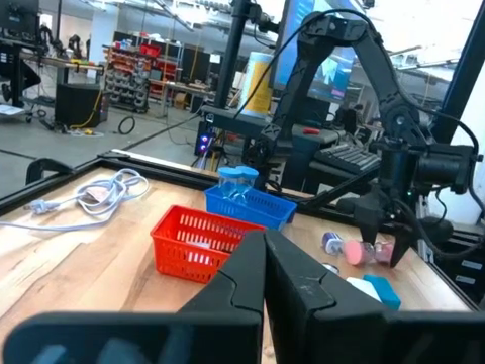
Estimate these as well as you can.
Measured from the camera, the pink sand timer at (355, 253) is 56.7 cm away.
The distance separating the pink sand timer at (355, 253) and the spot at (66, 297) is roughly 44.5 cm.
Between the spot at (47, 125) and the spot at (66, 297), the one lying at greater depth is the spot at (47, 125).
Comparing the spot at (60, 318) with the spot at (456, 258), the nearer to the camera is the spot at (60, 318).
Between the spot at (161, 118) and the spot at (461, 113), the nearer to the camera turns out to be the spot at (461, 113).
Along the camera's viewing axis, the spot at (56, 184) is 57.5 cm out.
